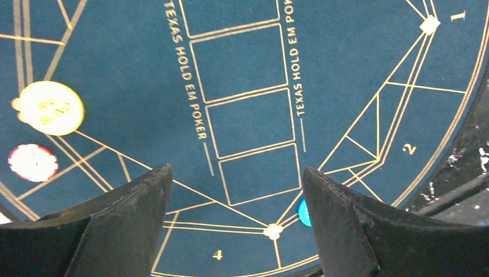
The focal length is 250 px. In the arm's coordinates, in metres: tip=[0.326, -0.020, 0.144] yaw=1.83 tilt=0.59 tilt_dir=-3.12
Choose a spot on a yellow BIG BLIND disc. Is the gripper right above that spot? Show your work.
Yellow BIG BLIND disc: pixel (48, 104)
Where the gripper would land: (219, 123)
Error right in the image: about -0.158 m
Error up in the image: about 0.025 m
Image right, in the arm's axes = (cos(yaw), sin(yaw)) = (cos(1.83), sin(1.83)) = (-0.256, 0.967)
Image up, in the arm's axes = (-sin(yaw), cos(yaw)) = (-0.967, -0.256)
Move = error right * image right + error up * image up = -0.158 * (-0.256, 0.967) + 0.025 * (-0.967, -0.256) = (0.016, -0.159) m
Goal = tip + move = (0.326, -0.020) + (0.016, -0.159) = (0.342, -0.179) m
Length of the move = sqrt(0.016^2 + (-0.159)^2) = 0.160 m
Lined up (within 0.02 m)? 0.160 >= 0.02, so no
